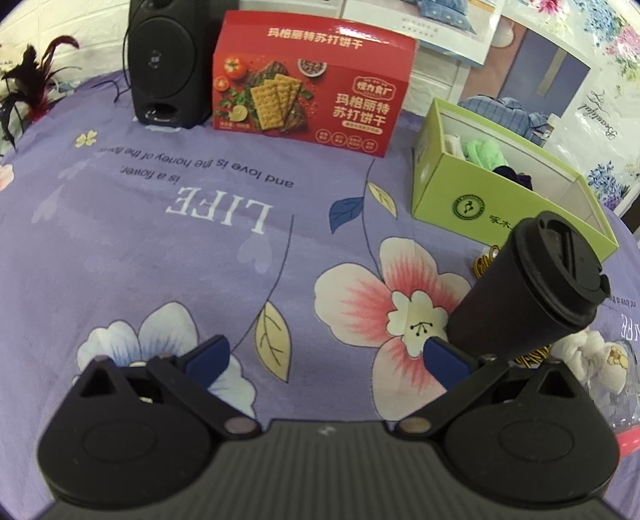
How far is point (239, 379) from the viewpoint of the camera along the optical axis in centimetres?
17.5

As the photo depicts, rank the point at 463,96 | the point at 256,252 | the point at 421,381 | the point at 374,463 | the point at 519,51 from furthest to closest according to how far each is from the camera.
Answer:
the point at 463,96, the point at 519,51, the point at 256,252, the point at 421,381, the point at 374,463

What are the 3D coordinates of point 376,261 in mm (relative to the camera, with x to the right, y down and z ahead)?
(41, -4, 259)

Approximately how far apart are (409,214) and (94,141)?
421mm

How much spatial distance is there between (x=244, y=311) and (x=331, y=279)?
73 mm

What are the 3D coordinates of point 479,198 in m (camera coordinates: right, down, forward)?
(0.152, -0.068, 0.269)

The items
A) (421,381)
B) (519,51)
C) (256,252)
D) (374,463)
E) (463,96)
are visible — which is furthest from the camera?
(463,96)

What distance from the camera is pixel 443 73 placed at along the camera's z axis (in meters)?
0.36

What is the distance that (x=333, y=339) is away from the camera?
0.21 m

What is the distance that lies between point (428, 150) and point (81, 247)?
0.37 meters

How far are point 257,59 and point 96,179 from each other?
0.23 meters

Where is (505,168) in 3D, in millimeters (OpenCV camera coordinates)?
(189, -105, 268)

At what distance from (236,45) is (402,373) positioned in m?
0.37

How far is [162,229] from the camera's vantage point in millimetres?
232

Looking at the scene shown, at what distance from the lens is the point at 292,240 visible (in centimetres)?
25.4

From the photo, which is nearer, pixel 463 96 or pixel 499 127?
pixel 499 127

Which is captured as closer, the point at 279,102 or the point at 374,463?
the point at 374,463

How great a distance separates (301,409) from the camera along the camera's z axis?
17.2 centimetres

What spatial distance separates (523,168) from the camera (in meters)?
0.37

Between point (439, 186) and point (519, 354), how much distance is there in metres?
0.17

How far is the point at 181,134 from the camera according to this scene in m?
0.32

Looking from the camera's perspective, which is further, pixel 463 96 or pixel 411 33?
pixel 463 96

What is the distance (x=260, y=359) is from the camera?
0.19 m
